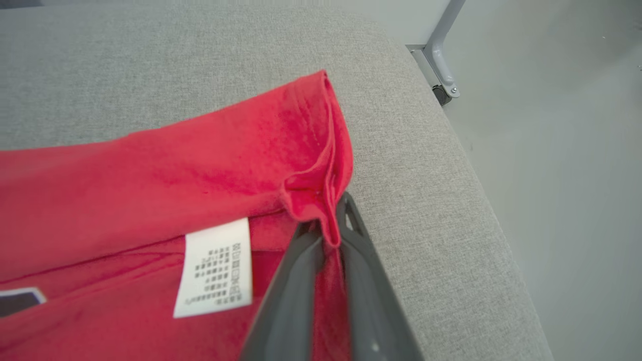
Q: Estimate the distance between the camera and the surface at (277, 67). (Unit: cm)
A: 21.8
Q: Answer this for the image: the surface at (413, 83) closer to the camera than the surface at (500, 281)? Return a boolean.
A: false
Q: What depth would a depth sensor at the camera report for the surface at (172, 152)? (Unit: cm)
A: 13.9
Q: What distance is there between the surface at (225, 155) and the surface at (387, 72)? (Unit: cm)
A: 19.5
